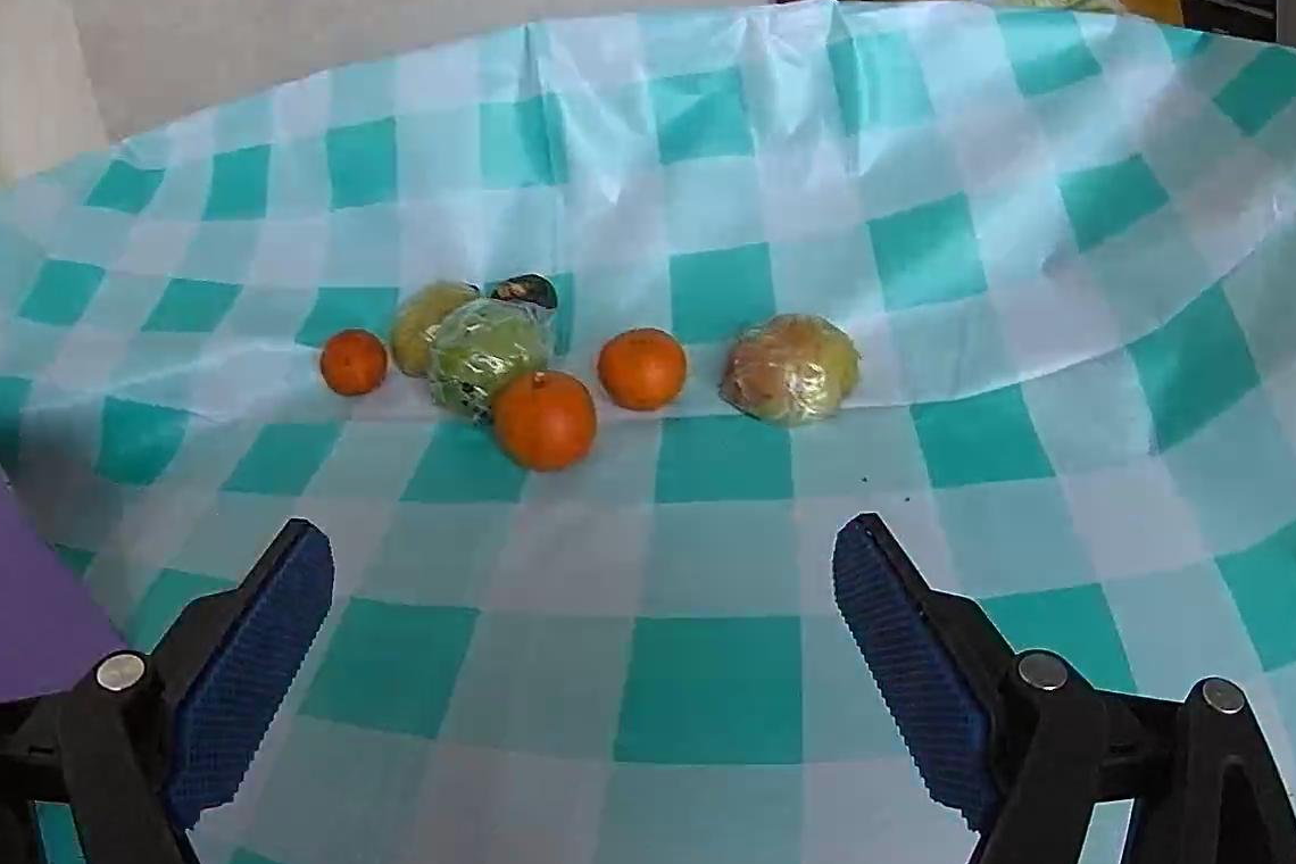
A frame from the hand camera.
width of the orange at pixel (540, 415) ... 4.4 centimeters.
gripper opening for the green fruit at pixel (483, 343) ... 5.4 centimeters.
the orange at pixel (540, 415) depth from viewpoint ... 29.3 centimeters.
